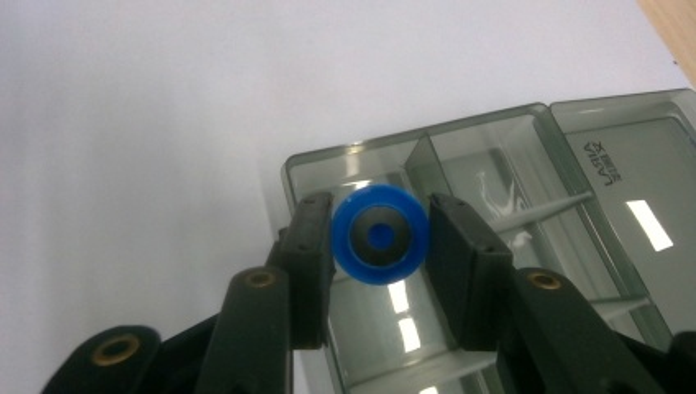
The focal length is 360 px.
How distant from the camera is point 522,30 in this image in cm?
24.6

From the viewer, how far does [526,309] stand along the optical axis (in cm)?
6.1

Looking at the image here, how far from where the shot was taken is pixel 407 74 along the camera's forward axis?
22.1 centimetres

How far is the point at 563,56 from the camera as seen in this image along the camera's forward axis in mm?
242

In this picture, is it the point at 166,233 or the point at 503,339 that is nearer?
the point at 503,339

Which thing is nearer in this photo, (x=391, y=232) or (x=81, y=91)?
(x=391, y=232)

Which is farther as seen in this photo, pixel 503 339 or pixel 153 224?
pixel 153 224

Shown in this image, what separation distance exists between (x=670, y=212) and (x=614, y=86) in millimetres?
91

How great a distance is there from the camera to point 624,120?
0.699 ft

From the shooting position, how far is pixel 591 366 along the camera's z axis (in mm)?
47

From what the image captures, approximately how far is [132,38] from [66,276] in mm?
136

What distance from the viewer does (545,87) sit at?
23.1cm

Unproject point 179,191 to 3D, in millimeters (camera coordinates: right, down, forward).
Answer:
(-84, -3, 179)

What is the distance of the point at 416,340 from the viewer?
0.168 m

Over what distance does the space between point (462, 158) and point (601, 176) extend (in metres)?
0.084

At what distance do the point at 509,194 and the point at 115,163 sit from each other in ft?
0.687

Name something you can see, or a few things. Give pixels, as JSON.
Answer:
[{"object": "small blue ring", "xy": [378, 235]}]

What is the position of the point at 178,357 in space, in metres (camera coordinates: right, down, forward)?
(-0.029, 0.027, 0.061)
